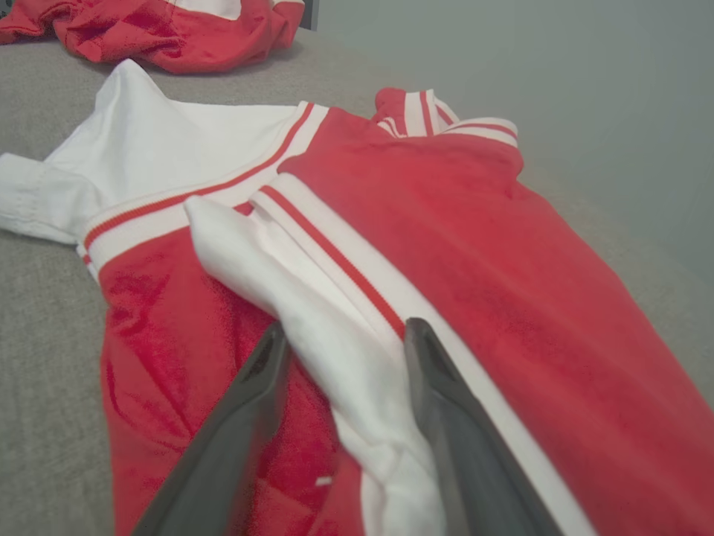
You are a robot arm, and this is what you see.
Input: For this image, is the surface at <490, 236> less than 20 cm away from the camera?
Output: yep
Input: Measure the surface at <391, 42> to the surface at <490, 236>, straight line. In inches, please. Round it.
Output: 23 in
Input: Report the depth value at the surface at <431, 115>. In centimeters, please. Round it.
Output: 19 cm
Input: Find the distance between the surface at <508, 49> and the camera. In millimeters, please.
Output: 466 mm
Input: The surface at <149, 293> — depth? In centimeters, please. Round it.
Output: 10 cm
